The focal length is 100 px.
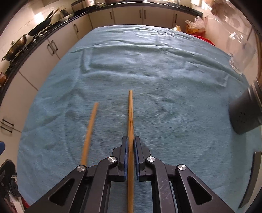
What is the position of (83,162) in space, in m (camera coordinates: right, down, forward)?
(-0.064, 0.069, 0.117)

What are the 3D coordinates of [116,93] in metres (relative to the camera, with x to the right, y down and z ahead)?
(-0.020, -0.031, 0.158)

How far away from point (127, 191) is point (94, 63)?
246 millimetres

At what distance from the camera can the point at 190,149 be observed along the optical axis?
115 mm

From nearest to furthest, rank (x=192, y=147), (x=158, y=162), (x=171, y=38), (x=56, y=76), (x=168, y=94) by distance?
(x=158, y=162) → (x=192, y=147) → (x=168, y=94) → (x=56, y=76) → (x=171, y=38)

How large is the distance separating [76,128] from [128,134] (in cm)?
8.1

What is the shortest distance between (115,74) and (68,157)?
16.3cm

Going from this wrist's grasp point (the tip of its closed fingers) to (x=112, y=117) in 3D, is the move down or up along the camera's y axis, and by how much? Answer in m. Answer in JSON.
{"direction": "up", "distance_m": 0.031}

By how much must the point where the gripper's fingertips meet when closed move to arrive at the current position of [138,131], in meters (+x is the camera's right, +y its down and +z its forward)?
(0.011, -0.011, 0.003)

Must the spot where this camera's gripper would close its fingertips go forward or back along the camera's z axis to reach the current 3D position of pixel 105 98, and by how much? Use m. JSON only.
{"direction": "forward", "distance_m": 0.027}

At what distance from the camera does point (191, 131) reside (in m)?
0.13

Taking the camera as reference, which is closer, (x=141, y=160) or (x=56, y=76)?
(x=141, y=160)

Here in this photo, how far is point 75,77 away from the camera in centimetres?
18.4

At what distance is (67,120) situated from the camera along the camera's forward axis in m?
0.15

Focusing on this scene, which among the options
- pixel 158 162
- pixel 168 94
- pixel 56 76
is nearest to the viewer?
pixel 158 162

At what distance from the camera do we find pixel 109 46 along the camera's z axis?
0.22 m

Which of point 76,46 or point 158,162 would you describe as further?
point 76,46

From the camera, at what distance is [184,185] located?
0.152 ft

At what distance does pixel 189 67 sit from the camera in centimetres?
17.7

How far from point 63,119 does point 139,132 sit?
0.421 ft

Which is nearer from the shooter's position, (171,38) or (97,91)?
(97,91)

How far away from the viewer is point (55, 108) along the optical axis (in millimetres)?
158

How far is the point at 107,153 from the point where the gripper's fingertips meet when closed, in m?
0.03

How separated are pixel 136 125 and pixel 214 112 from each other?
0.15 m

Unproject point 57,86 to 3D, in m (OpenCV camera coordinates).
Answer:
(-0.162, -0.062, 0.181)

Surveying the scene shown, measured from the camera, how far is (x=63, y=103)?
0.16 metres

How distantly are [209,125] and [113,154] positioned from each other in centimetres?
15.3
